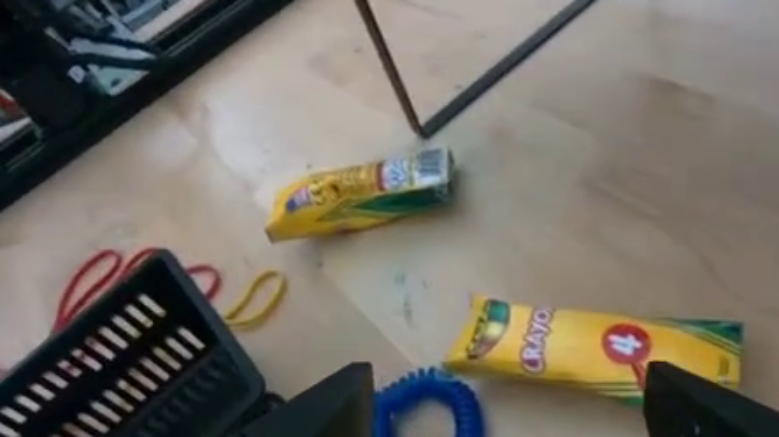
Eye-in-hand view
remaining stroke from the jaw tips to the blue coil at (432, 434) - 8.2 centimetres.
Vertical TCP aim correction toward the blue coil at (432, 434) (wrist cam) - Down.
lateral correction for the blue coil at (432, 434) - Left.
